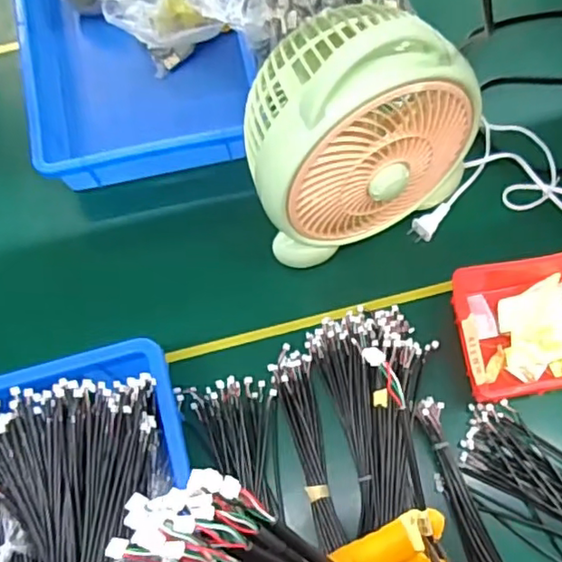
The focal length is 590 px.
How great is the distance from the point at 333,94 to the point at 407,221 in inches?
9.04

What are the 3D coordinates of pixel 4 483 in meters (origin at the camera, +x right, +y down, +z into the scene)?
(-0.226, 0.170, 0.498)

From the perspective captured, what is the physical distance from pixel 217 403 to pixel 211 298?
0.182m

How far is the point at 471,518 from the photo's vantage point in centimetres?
51.8

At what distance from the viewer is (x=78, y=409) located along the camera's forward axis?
500 millimetres

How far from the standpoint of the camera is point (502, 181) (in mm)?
659

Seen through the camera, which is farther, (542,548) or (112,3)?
(112,3)

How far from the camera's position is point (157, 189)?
714 millimetres

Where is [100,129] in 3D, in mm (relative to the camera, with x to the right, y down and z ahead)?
(-204, -167, 754)

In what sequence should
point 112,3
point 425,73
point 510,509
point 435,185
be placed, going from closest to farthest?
1. point 425,73
2. point 510,509
3. point 435,185
4. point 112,3

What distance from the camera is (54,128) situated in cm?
72.3

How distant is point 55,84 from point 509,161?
1.705 feet

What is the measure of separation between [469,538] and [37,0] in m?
0.763

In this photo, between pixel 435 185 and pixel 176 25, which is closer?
pixel 435 185

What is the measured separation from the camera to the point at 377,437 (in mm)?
538

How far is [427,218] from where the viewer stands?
25.68 inches

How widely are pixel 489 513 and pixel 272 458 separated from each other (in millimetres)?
222

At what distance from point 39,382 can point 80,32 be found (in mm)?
476

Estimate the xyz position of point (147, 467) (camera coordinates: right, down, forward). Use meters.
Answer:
(-0.114, 0.164, 0.511)

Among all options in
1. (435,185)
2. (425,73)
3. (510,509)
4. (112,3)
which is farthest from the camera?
(112,3)

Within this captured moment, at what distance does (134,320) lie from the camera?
0.775 meters

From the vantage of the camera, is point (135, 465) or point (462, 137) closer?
point (135, 465)

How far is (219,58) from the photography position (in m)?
0.761
